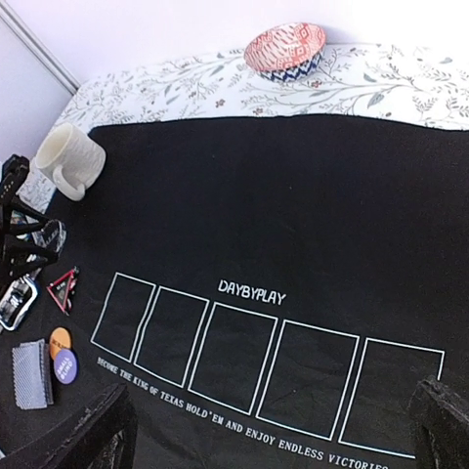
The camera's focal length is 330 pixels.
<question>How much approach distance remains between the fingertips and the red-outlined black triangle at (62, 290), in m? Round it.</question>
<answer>0.27 metres</answer>
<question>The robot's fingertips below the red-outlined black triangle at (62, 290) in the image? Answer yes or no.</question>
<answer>yes</answer>
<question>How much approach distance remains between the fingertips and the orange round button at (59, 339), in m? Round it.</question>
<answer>0.22 metres</answer>
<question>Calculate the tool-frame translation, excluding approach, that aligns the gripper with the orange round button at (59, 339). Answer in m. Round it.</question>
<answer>0.29 metres left, 0.20 metres down</answer>
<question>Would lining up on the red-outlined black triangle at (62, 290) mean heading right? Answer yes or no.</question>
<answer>no</answer>
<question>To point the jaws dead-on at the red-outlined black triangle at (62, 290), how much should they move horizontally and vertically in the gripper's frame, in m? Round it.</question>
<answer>0.29 metres left, 0.16 metres down</answer>
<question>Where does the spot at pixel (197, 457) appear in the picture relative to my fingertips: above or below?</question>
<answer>below</answer>
